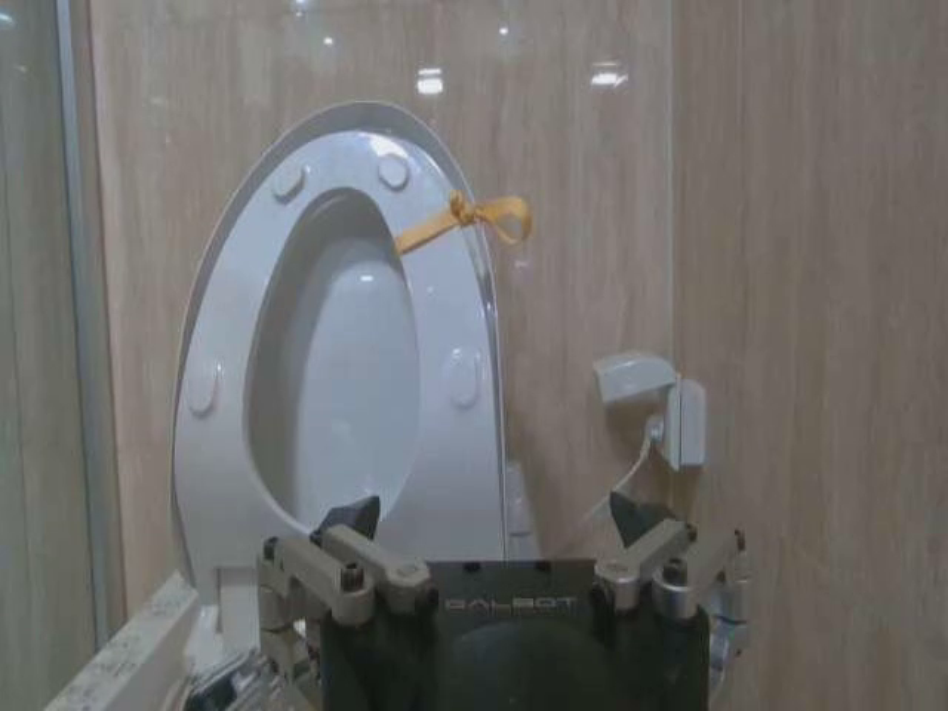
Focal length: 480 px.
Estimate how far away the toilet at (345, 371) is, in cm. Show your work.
Real size ≈ 37.2 cm
Endpoints: (177, 379), (499, 365)
Apparent size = sqrt((499 - 177)^2 + (379 - 365)^2) = 322 px
Depth = focal length * real size / apparent size = 480 * 37.2 / 322 = 55.5 cm
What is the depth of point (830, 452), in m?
0.404
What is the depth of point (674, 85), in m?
0.807
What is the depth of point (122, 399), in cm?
87.0
